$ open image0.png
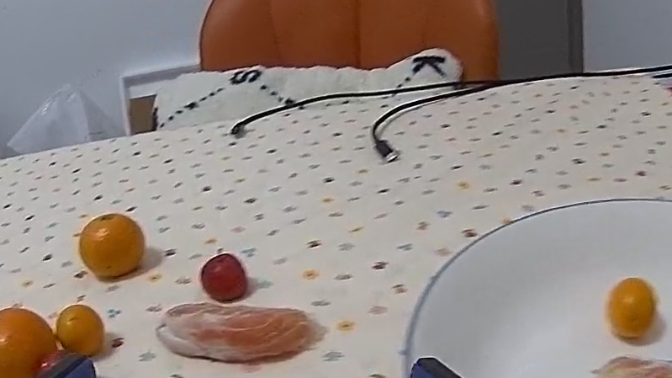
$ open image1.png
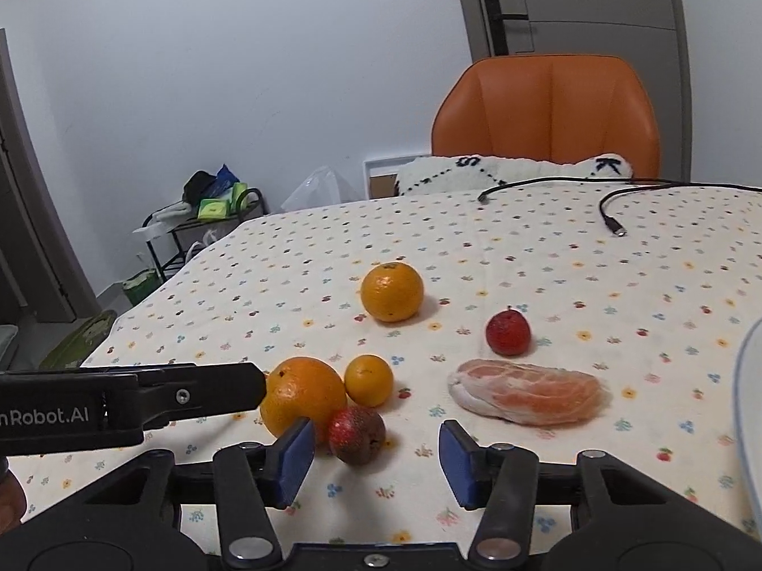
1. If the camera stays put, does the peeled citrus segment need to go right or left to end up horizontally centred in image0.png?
Right
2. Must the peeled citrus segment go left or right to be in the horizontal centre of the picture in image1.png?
Left
